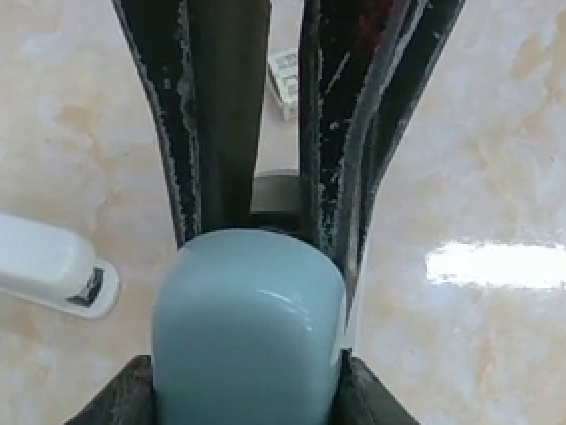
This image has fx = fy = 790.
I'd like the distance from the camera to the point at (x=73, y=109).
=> 41.9 centimetres.
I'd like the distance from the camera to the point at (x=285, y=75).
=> 41.4 centimetres.
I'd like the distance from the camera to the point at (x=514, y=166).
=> 39.6 centimetres.
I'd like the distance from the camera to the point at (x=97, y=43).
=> 43.3 centimetres.
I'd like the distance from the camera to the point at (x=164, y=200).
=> 39.8 centimetres.
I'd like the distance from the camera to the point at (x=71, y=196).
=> 40.0 centimetres.
